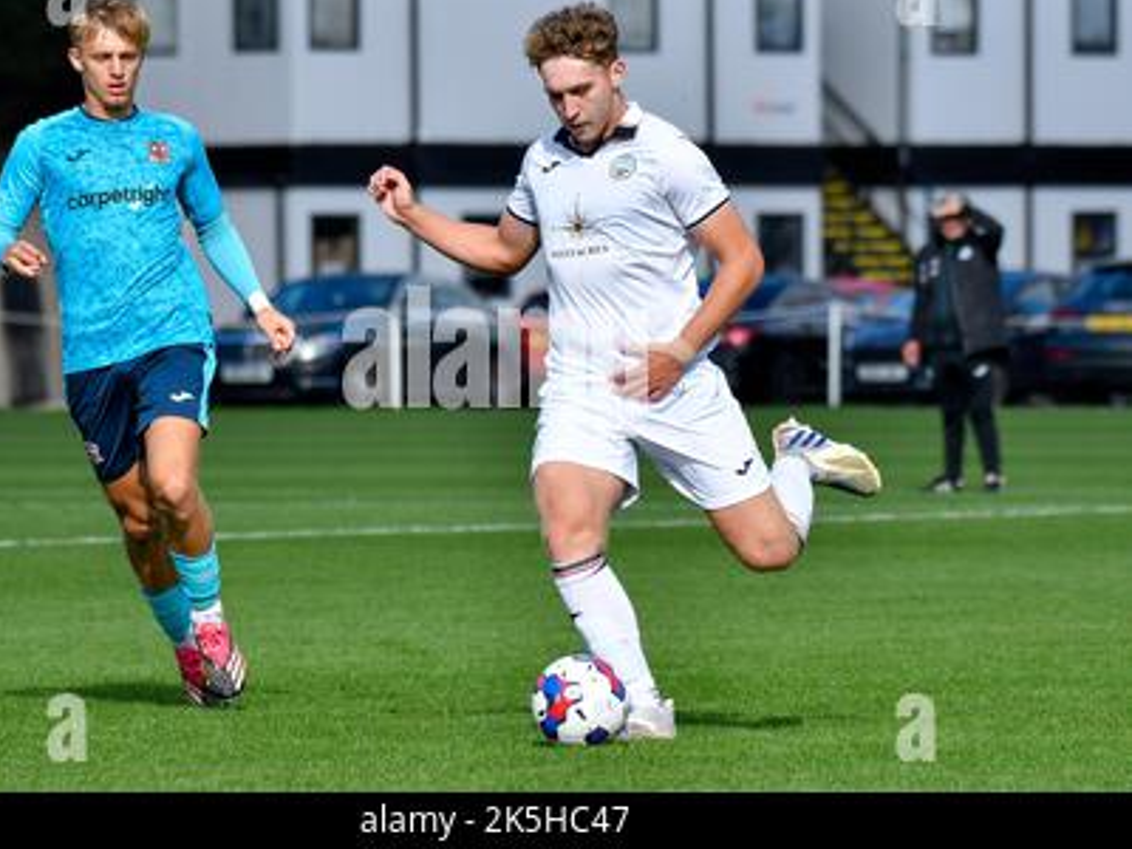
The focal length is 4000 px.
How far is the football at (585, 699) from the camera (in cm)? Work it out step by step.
Opposite edges: (530, 704), (628, 705)
Physical size ≈ 29.5 cm
Apparent size = sqrt((628 - 530)^2 + (705 - 704)^2) = 98 px
Distance from the camera = focal length * physical size / apparent size = 4000 * 29.5 / 98 = 1204.1 cm
